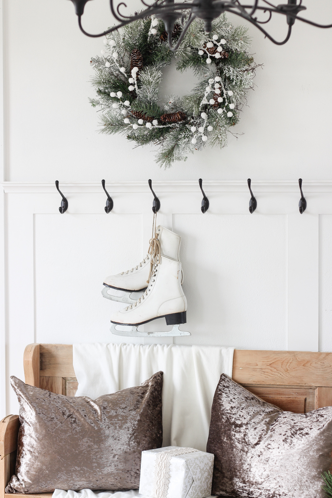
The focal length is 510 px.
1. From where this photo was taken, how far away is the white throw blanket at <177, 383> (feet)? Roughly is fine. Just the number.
6
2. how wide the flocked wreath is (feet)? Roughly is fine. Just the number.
2
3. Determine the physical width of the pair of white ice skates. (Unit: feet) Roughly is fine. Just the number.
1
